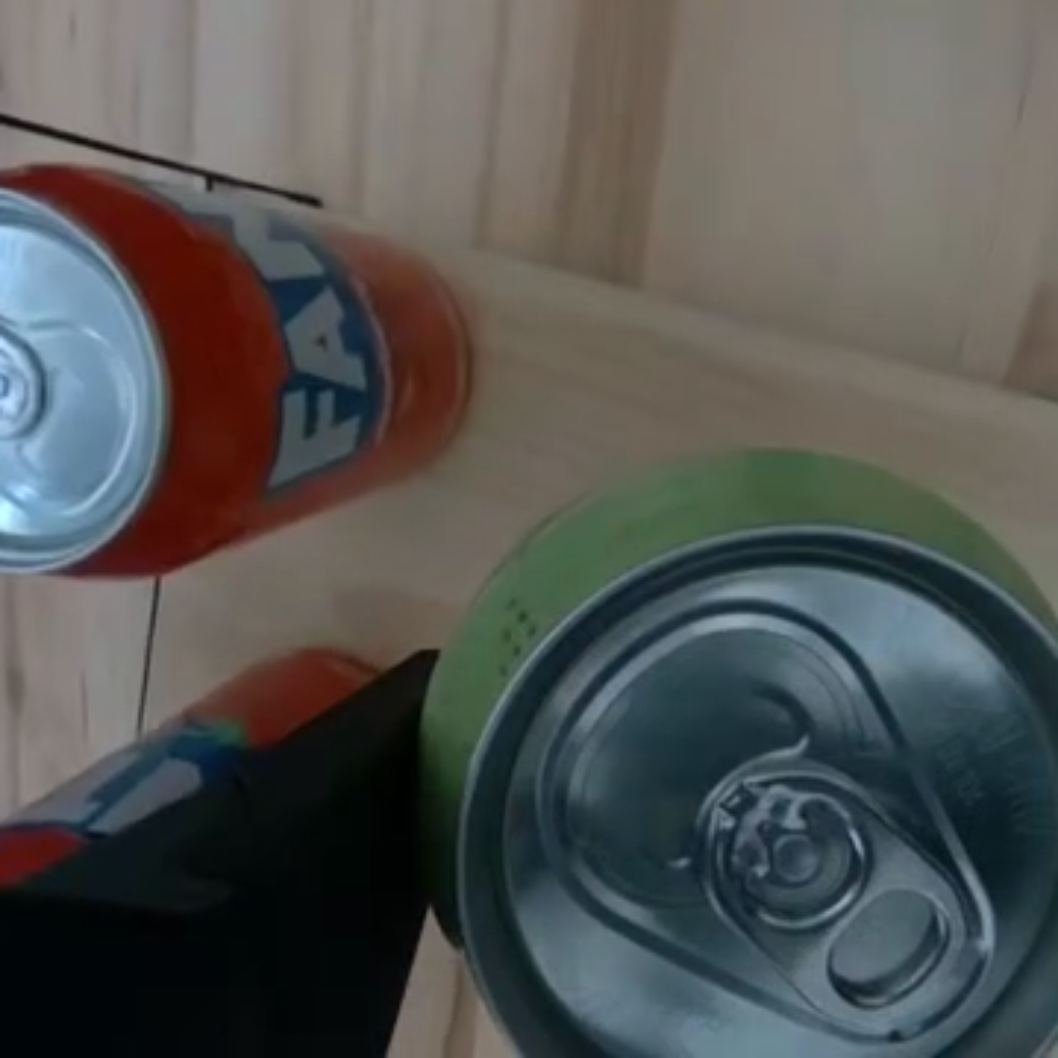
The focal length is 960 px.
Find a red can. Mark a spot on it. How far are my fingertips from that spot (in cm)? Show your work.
Where the fingertips would meet: at (748, 704), depth ~ 11.0 cm
Red can: at (139, 362), depth ~ 13.0 cm
Forward = object depth - fingertip depth = 13.0 - 11.0 = 2.0 cm
Right of the fingertips ~ -8.2 cm
Down from the fingertips ~ -4.3 cm
Distance = sqrt(forward**2 + right**2 + down**2) = sqrt(2.0**2 + (-8.2)**2 + (-4.3)**2) = 9.5 cm
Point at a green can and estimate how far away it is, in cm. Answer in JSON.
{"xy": [774, 803], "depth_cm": 8.1}
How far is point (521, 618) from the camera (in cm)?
8.3
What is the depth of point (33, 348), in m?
0.13
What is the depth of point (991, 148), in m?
0.26
